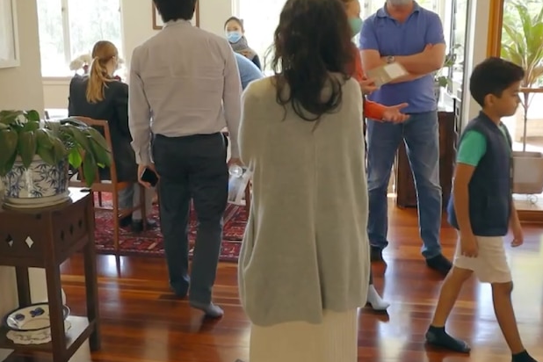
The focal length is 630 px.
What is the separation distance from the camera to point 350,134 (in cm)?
161

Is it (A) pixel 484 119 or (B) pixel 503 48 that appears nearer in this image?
(A) pixel 484 119

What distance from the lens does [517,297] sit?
3107 millimetres

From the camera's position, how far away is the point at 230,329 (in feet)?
9.07

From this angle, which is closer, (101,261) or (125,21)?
(101,261)

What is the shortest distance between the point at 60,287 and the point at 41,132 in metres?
0.56

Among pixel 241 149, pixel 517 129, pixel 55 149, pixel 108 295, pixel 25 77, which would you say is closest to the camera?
pixel 241 149

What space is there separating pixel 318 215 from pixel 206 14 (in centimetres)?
520

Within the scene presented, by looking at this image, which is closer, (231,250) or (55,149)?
(55,149)

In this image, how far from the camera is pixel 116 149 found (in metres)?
3.76

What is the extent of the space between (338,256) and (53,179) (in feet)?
3.68

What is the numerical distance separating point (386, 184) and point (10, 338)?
74.7 inches

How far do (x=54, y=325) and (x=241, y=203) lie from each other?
2.38 metres

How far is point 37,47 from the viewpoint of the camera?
2.62 meters

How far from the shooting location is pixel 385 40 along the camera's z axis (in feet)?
10.5

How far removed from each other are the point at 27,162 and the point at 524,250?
9.49ft

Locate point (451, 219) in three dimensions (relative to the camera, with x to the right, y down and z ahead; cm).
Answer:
(68, 14, 239)

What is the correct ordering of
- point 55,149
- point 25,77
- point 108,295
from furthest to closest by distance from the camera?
point 108,295, point 25,77, point 55,149

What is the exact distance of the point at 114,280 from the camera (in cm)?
333

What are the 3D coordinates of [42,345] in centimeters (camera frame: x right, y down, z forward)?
(-83, 60, 230)

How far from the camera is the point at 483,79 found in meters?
2.24

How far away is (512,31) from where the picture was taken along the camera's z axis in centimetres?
436

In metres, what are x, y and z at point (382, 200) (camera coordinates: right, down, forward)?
(0.58, 0.10, 3.30)
